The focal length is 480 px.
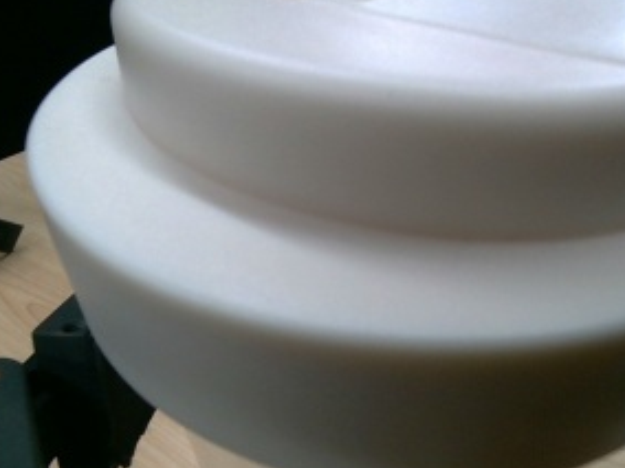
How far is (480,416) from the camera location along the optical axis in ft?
0.166

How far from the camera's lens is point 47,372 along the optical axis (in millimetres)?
74

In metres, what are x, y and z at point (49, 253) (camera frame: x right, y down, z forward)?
(-0.203, 0.015, 0.374)

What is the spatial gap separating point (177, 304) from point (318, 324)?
1.5cm

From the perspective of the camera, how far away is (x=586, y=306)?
0.156 feet

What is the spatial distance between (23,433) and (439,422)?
0.050 metres

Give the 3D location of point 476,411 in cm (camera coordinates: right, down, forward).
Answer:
(1.7, 1.9, 5.0)

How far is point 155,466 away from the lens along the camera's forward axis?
0.716ft

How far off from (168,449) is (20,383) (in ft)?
0.584

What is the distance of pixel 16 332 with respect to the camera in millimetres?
303

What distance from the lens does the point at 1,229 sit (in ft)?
1.177

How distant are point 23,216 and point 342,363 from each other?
45.5 cm

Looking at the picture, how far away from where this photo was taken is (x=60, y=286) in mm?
338

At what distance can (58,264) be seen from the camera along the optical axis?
1.181 ft

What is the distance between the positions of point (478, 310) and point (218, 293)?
0.085ft

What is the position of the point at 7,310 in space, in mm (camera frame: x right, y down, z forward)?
(-201, 51, 320)

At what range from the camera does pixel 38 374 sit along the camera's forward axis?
0.074m
